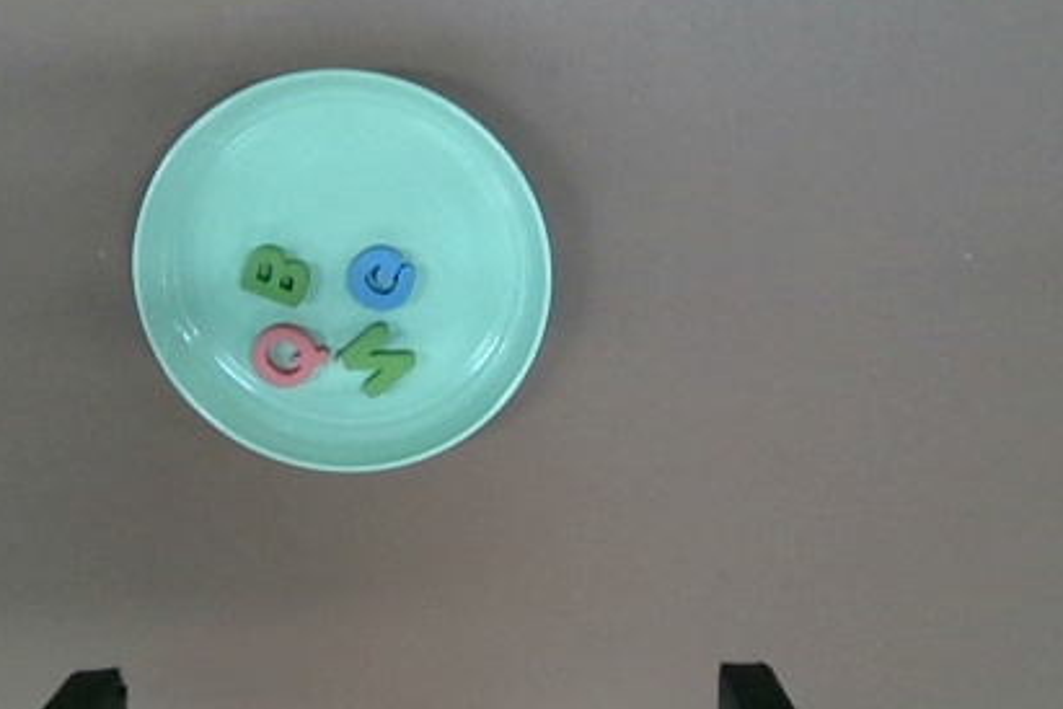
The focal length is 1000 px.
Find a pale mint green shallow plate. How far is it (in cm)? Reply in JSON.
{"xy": [319, 161], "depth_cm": 47.8}
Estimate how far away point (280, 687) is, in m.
0.572
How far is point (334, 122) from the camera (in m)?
0.472
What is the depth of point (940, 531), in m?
0.544
